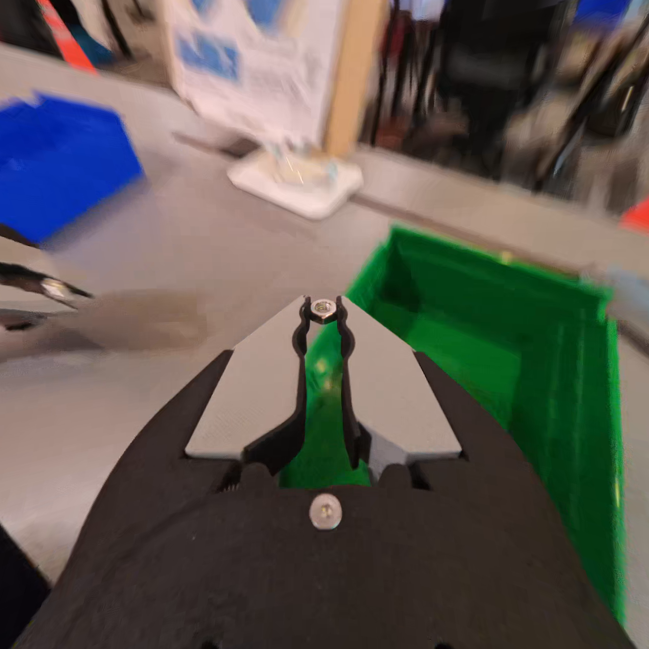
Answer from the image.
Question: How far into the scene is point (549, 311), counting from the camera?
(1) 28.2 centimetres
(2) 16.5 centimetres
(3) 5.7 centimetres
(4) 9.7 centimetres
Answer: (1) 28.2 centimetres

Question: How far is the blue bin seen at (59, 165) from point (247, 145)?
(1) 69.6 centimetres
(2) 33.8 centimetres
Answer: (2) 33.8 centimetres

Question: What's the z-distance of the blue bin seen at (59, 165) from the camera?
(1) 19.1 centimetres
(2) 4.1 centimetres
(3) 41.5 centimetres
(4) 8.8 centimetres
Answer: (3) 41.5 centimetres

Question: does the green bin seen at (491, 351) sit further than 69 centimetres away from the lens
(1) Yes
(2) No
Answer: (2) No

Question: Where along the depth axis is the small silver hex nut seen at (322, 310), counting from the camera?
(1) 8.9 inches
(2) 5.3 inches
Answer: (2) 5.3 inches

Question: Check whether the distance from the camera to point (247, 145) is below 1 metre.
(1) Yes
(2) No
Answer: (1) Yes

